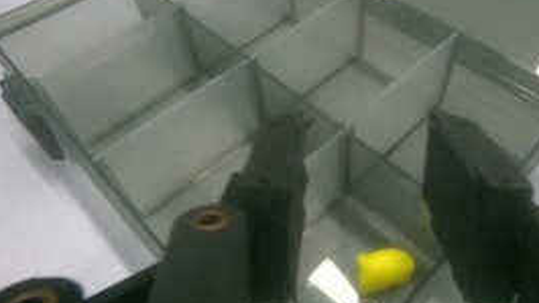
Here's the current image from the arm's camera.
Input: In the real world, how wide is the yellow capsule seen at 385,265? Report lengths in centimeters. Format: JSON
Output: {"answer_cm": 1.1}
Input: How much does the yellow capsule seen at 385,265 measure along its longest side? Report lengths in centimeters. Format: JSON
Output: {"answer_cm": 1.9}
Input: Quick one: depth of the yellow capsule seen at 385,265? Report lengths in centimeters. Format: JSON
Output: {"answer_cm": 14.6}
